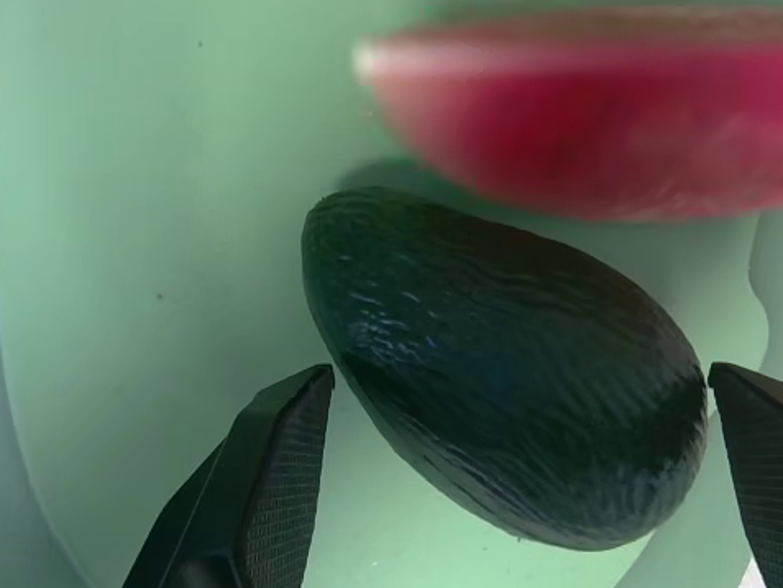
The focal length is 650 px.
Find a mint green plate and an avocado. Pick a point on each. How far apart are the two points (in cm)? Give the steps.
Mint green plate: pixel (176, 109), depth ≈ 14.4 cm
Avocado: pixel (512, 365), depth ≈ 11.1 cm
Difference across the image ≈ 9.2 cm
Depth difference = 14.4 − 11.1 = 3.3 cm
Distance = √(difference across the image² + depth difference²) = √(9.2² + 3.3²) = 9.8 cm
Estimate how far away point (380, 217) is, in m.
0.12
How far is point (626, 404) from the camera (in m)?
0.11
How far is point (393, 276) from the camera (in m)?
0.12
